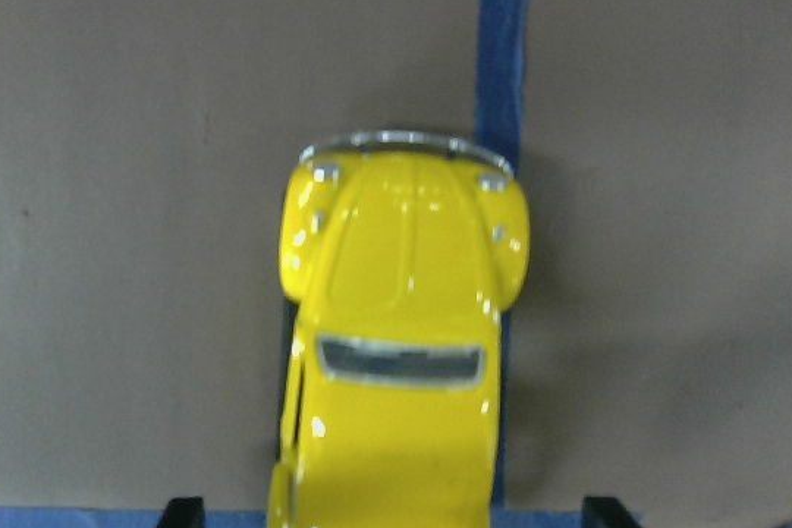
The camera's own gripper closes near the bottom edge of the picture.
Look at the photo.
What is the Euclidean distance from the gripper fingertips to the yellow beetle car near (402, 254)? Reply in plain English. Right now, the yellow beetle car is 0.070 m from the gripper tips.
